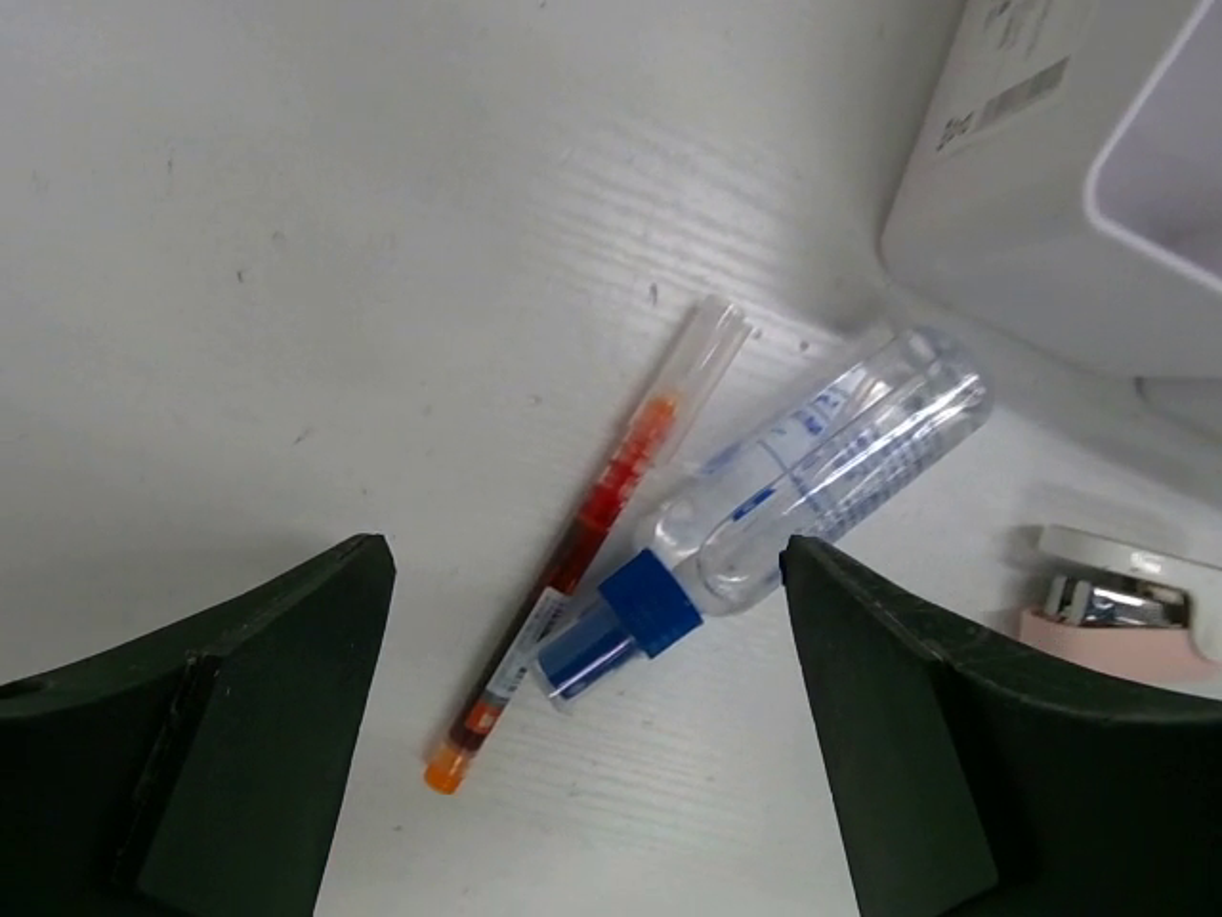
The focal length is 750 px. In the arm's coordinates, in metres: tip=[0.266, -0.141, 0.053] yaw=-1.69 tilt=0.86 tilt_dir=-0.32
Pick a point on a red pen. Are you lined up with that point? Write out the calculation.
Red pen: at (594, 518)
Going straight down, the gripper lands at: (556, 525)
Error right in the image ≈ 0.009 m
Error up in the image ≈ 0.002 m
Image right, in the arm's axes = (cos(yaw), sin(yaw)) = (cos(-1.69), sin(-1.69)) = (-0.119, -0.993)
Image up, in the arm's axes = (-sin(yaw), cos(yaw)) = (0.993, -0.119)
Move = error right * image right + error up * image up = 0.009 * (-0.119, -0.993) + 0.002 * (0.993, -0.119) = (0.001, -0.009) m
Goal = tip + move = (0.266, -0.141) + (0.001, -0.009) = (0.267, -0.150) m
Length of the move = sqrt(0.001^2 + (-0.009)^2) = 0.009 m
Lined up (within 0.02 m)? 0.009 < 0.02, so yes
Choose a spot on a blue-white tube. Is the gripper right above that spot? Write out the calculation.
Blue-white tube: at (821, 480)
Going straight down, the gripper lands at: (556, 525)
Error right in the image ≈ 0.065 m
Error up in the image ≈ 0.011 m
Image right, in the arm's axes = (cos(yaw), sin(yaw)) = (cos(-1.69), sin(-1.69)) = (-0.119, -0.993)
Image up, in the arm's axes = (-sin(yaw), cos(yaw)) = (0.993, -0.119)
Move = error right * image right + error up * image up = 0.065 * (-0.119, -0.993) + 0.011 * (0.993, -0.119) = (0.003, -0.066) m
Goal = tip + move = (0.266, -0.141) + (0.003, -0.066) = (0.269, -0.207) m
Length of the move = sqrt(0.003^2 + (-0.066)^2) = 0.066 m
Lined up (within 0.02 m)? 0.066 >= 0.02, so no
